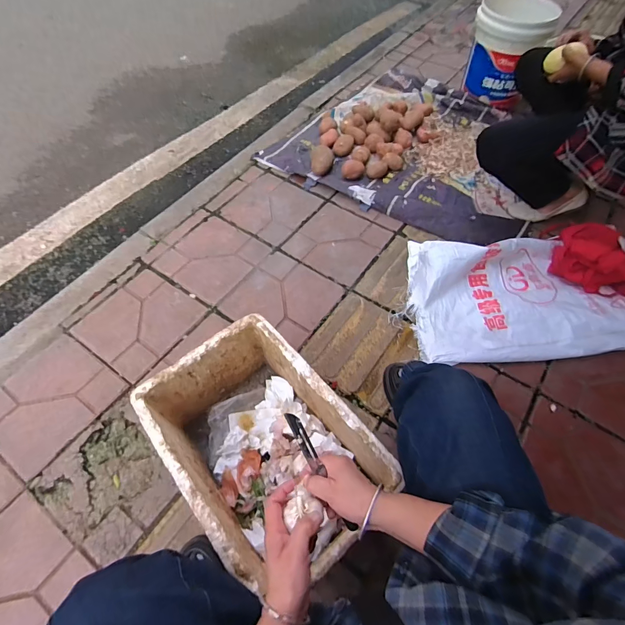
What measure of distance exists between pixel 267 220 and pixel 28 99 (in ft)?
5.057

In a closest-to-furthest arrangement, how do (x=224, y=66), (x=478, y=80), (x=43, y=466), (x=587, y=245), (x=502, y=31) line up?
1. (x=43, y=466)
2. (x=587, y=245)
3. (x=502, y=31)
4. (x=478, y=80)
5. (x=224, y=66)

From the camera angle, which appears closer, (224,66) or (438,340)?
(438,340)

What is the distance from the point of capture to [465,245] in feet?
3.393

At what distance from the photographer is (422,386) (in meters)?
0.487

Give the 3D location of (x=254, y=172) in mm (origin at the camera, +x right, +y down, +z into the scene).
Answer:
(-224, -556, 1434)

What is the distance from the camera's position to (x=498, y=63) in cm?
138.9

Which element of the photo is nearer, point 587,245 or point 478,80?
point 587,245

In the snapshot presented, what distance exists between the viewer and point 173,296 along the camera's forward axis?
44.91 inches

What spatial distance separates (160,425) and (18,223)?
1.226 m

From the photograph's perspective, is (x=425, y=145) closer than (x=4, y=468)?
No

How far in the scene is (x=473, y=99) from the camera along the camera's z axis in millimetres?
1560

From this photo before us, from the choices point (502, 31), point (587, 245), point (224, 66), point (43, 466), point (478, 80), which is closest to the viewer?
point (43, 466)

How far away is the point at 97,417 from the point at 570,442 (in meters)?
1.230

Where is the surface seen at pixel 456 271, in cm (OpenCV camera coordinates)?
(43.9, -12.4, 104.1)

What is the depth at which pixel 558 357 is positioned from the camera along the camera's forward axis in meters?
0.963

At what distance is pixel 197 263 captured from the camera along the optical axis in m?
1.204

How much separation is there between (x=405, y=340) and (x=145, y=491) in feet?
2.538

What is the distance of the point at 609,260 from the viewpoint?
1.015 m

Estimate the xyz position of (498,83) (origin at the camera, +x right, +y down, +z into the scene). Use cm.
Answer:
(78.3, -95.6, 144.9)

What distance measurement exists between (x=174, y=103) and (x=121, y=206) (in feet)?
2.297

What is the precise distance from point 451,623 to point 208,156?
172.1 centimetres

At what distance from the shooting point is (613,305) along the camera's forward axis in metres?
1.010
